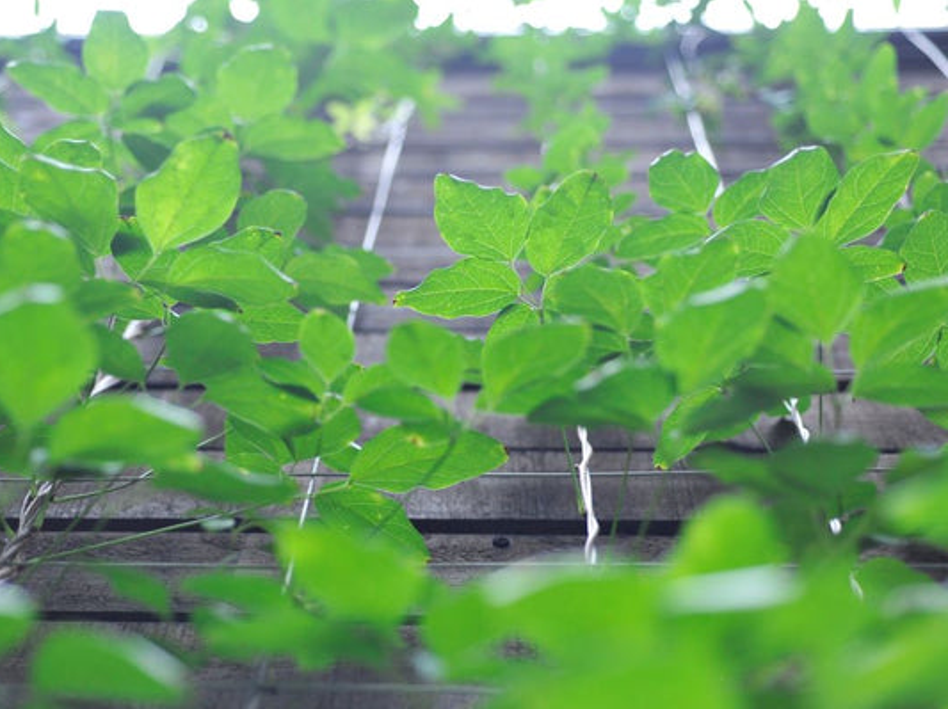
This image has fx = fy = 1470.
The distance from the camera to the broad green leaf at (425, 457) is 72.9 centimeters.
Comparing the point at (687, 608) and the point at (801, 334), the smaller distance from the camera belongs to the point at (687, 608).
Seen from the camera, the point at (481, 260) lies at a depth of 78.4 centimeters.
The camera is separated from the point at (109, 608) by 81.0 centimeters.
